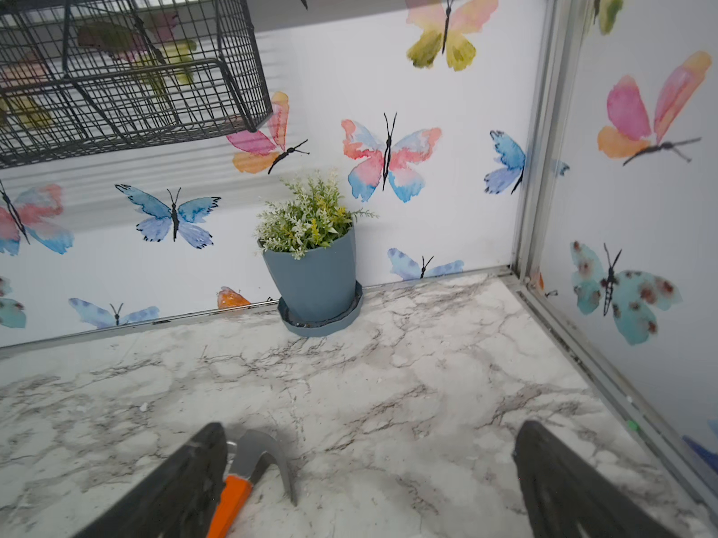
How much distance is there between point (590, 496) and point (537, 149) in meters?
0.47

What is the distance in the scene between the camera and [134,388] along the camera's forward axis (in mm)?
404

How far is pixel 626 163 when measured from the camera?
0.33 metres

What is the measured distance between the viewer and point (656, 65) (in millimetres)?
283

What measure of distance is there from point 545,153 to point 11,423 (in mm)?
779

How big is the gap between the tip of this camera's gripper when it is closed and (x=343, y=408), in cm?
26.2

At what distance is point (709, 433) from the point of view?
0.942 feet

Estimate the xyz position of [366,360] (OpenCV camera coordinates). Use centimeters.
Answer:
(1.0, 11.0, 38.7)

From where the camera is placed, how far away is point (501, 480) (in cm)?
26.0

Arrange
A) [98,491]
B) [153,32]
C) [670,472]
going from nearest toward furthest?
[670,472] → [98,491] → [153,32]

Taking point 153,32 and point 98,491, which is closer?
point 98,491

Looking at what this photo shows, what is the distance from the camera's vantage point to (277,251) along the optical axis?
0.38 metres

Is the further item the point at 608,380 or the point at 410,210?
the point at 410,210

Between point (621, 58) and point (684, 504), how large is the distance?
15.41 inches

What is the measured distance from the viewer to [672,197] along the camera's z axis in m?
0.29

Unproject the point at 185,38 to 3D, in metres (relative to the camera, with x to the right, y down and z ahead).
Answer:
(-0.202, -0.251, 0.353)

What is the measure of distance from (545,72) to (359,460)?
0.49 meters

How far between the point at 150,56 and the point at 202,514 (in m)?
0.44

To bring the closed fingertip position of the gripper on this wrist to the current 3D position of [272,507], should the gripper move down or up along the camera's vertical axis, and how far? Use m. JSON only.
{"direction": "down", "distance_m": 0.147}

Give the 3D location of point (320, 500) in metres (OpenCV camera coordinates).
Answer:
(-0.034, 0.192, 0.269)

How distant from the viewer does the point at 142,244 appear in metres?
0.49

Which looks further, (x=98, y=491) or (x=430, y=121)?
(x=430, y=121)

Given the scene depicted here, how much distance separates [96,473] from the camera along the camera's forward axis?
0.32m

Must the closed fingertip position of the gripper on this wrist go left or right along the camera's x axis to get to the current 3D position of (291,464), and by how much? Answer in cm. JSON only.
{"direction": "left", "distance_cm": 6.8}

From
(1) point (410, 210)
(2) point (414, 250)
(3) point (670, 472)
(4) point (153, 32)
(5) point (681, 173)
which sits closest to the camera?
(3) point (670, 472)

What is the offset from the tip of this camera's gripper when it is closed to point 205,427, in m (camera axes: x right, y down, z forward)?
(-0.049, -0.005, -0.004)

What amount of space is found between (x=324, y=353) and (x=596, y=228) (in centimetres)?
38.9
